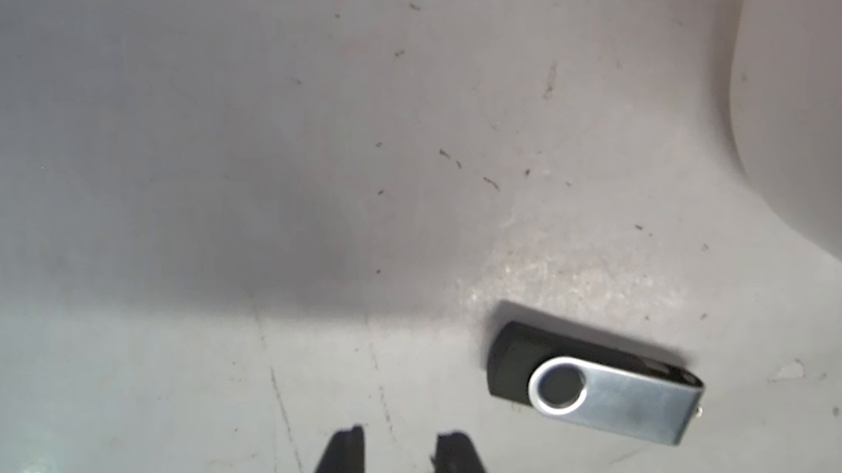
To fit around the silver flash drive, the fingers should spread 0.02 metres.
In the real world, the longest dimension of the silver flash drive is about 0.06 metres.
